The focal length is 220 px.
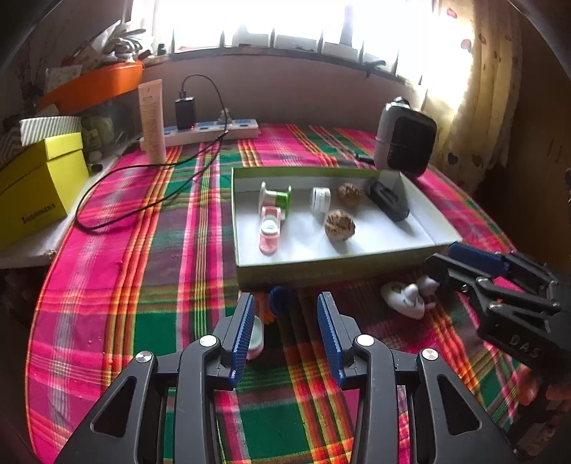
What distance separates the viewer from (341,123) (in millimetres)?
608

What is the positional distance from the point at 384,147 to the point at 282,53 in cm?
41.6

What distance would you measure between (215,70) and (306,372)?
658 millimetres

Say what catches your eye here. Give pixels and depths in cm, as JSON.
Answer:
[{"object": "green spool", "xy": [277, 196], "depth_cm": 21.8}, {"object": "cream tube", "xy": [153, 121], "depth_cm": 26.0}, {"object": "white jar", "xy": [320, 200], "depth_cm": 23.2}, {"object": "shallow green-walled box tray", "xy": [321, 266], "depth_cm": 15.6}, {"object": "black charger", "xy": [388, 201], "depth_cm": 25.5}, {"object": "small heater", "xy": [405, 139], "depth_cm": 30.6}]

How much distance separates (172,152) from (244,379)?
0.398 meters

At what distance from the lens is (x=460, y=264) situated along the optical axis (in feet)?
0.361

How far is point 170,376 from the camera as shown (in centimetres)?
6.1

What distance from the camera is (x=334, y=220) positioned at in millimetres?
203

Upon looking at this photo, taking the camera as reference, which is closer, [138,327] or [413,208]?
[138,327]

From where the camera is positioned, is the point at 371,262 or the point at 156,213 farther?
the point at 156,213

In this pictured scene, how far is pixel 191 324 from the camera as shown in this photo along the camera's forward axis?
5.66 inches

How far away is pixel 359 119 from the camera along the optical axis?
60.6cm

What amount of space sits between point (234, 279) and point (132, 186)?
23.3cm

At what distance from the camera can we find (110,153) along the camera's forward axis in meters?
0.357

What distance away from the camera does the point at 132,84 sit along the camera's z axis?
324mm

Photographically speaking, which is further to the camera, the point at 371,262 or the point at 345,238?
the point at 345,238

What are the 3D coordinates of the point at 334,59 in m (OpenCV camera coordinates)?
(0.146, -0.541, 0.469)

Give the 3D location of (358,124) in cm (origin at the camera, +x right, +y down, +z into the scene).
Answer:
(23.9, -38.7, 61.6)
